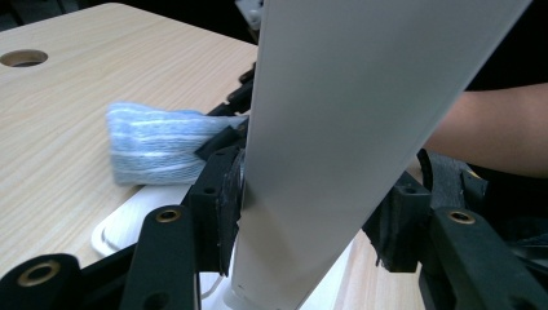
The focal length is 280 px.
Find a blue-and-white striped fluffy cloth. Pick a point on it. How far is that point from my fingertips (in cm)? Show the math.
Where the fingertips would meet: at (297, 174), depth ~ 11.4 cm
Blue-and-white striped fluffy cloth: at (158, 136), depth ~ 21.7 cm
Ahead = object depth - fingertip depth = 21.7 - 11.4 = 10.3 cm
Right of the fingertips ~ -9.9 cm
Down from the fingertips ~ -2.2 cm
Total distance = sqrt(ahead**2 + right**2 + down**2) = sqrt(10.3**2 + (-9.9)**2 + (-2.2)**2) = 14.5 cm
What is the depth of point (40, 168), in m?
0.243
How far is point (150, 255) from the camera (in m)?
0.058
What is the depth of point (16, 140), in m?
0.261
